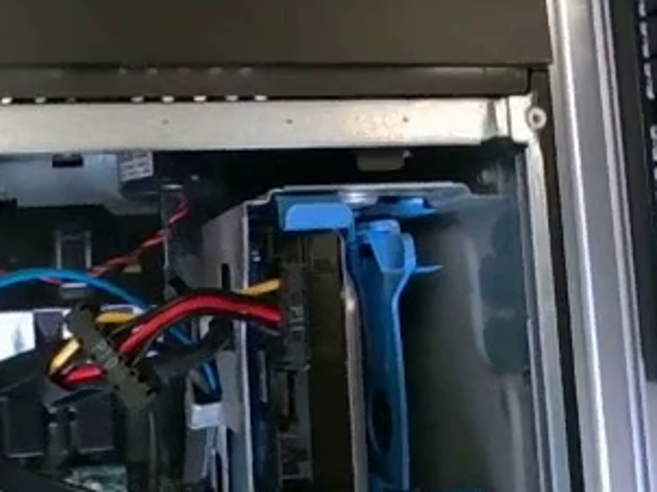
How far off is the spot at pixel 101,181 from whoever took this picture? (in millimetres) 231
Range to the spot at pixel 107,303? (in millimetres) 240
Range to the spot at pixel 455,453? (in millimetres) 253
